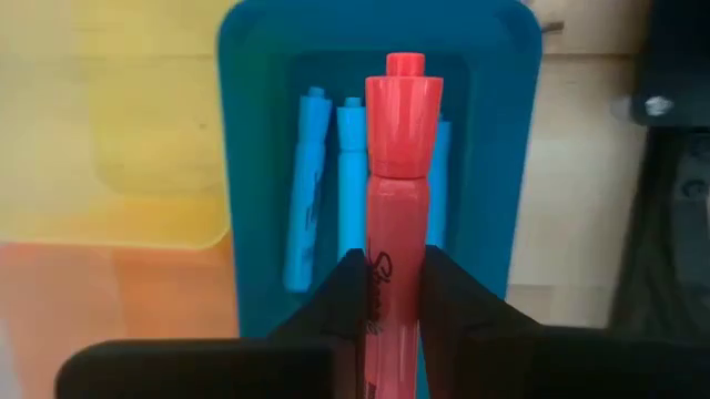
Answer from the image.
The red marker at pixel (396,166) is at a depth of 9.0 centimetres.
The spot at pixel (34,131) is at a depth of 23.1 centimetres.
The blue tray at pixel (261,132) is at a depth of 17.0 centimetres.
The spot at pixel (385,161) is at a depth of 9.1 centimetres.
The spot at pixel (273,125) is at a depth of 20.2 centimetres.
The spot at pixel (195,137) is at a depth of 22.1 centimetres.
